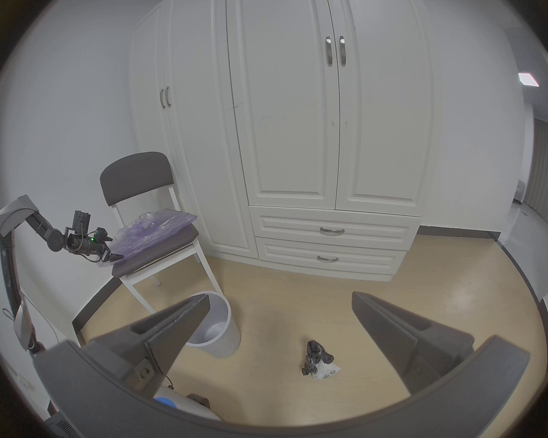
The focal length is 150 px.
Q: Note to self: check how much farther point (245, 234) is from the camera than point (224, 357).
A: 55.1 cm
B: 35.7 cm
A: B
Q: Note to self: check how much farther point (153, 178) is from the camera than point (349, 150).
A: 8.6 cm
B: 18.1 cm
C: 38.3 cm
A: B
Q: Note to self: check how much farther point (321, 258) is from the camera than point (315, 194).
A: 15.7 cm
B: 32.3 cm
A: A
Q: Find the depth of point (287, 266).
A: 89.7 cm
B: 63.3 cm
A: A
